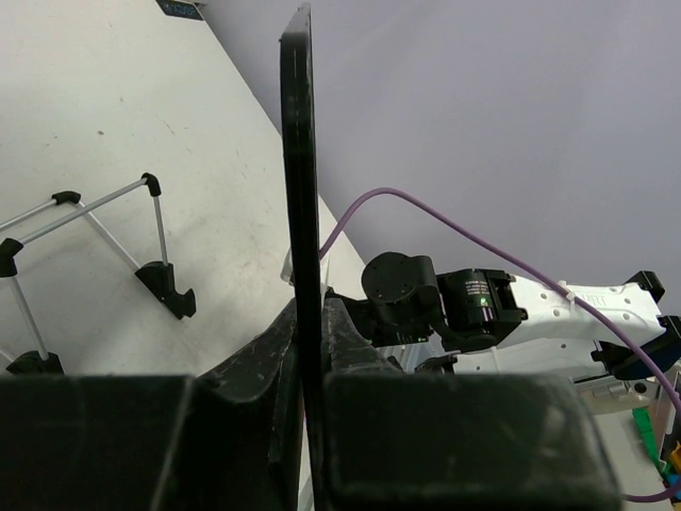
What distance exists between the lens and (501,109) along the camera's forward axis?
731mm

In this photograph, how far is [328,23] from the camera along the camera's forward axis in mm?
765

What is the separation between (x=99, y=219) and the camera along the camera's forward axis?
1.434 feet

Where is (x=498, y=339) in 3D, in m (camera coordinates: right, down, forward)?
(0.172, 0.083, 0.433)

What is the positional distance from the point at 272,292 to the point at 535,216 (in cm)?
51.8

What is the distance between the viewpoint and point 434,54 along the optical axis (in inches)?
28.82

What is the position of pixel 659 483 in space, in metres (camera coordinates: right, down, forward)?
(1.778, 1.221, 2.256)

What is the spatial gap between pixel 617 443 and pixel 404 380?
320.7 cm

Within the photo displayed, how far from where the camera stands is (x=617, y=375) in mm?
517

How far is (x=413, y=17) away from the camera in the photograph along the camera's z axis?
719 mm

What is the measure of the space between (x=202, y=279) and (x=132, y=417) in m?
0.51

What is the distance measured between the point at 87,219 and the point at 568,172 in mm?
747

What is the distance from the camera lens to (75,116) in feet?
1.52

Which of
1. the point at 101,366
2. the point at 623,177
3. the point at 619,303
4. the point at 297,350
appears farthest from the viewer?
the point at 623,177

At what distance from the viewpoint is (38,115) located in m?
0.43

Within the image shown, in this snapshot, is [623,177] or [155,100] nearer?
[155,100]

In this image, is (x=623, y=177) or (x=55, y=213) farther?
(x=623, y=177)

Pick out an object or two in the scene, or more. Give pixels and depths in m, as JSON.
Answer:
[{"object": "whiteboard", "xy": [298, 160], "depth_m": 0.079}]
